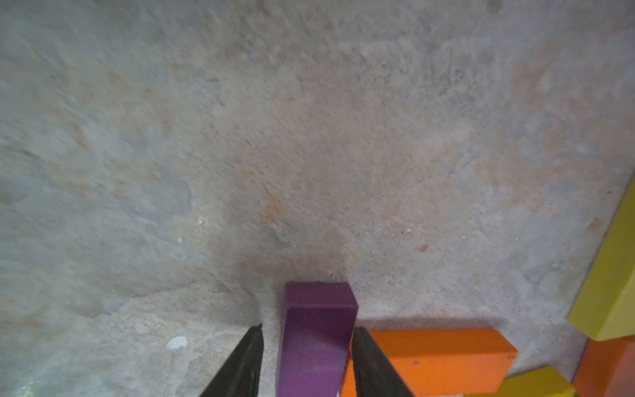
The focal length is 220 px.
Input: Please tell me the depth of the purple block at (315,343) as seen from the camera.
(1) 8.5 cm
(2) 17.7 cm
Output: (1)
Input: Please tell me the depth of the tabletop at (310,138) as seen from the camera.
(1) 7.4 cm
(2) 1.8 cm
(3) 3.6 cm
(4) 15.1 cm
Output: (1)
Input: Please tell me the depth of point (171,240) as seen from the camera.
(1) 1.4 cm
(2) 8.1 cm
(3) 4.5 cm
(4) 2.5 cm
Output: (2)
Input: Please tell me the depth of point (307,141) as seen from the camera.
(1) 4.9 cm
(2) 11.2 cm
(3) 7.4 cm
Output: (3)
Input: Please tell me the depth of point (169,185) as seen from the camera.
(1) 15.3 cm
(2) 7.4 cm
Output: (2)
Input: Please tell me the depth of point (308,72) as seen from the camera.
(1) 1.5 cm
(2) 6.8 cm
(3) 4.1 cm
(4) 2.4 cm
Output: (2)
